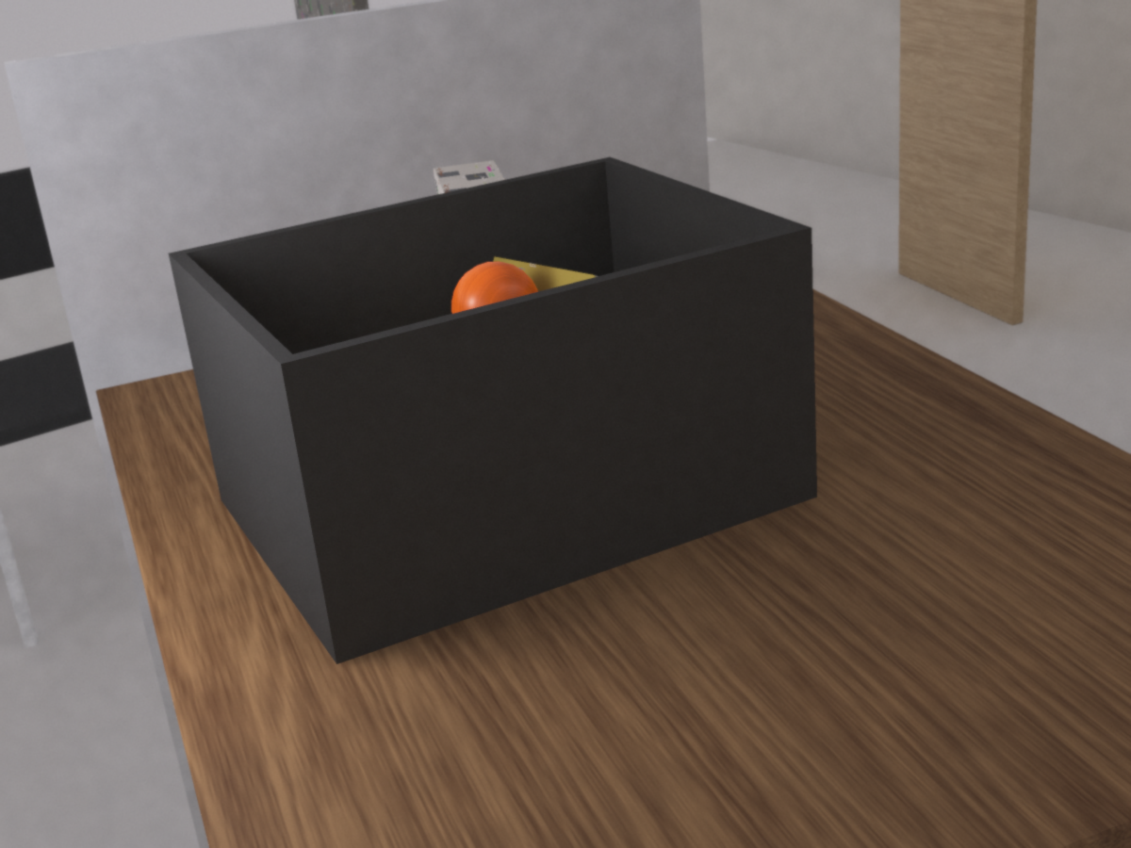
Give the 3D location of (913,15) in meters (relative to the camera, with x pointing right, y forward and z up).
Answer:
(0.986, 4.025, 1.157)

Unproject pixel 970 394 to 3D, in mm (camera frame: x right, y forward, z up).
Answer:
(361, 1269, 26)

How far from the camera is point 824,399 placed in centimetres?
128.6

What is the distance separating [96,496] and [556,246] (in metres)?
2.499

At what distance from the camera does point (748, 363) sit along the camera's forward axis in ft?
3.420

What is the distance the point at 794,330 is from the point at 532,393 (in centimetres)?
21.7

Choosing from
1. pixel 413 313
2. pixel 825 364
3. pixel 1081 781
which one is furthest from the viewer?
pixel 825 364

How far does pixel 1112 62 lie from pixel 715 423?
391.8 centimetres

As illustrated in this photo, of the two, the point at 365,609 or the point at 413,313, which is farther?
the point at 413,313

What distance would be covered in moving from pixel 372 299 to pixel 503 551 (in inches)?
12.12

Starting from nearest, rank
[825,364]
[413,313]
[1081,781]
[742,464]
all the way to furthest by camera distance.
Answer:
1. [1081,781]
2. [742,464]
3. [413,313]
4. [825,364]

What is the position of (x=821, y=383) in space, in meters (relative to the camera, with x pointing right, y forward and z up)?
(0.238, 1.322, 0.038)

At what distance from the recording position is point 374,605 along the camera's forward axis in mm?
961

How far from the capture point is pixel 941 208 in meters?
4.117

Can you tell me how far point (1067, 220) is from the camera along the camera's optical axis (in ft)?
15.573

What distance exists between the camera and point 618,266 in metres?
1.293

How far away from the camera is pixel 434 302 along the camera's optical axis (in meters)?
1.230

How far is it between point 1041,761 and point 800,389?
358 mm

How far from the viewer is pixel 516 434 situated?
969 mm

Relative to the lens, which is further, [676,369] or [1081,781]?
[676,369]

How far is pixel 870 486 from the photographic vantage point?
112.6 centimetres

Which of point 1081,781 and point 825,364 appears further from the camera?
point 825,364

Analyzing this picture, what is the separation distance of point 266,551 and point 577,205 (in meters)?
0.417
